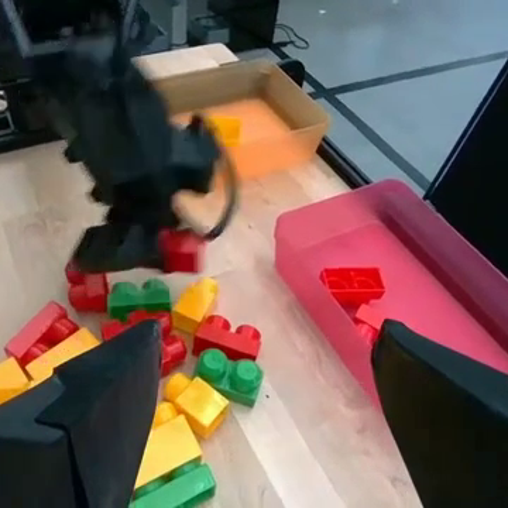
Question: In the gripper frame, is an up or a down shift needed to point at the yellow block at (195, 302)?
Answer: down

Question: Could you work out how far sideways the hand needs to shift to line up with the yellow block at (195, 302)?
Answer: left 4.4 cm

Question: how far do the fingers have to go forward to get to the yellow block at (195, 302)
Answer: 32.2 cm

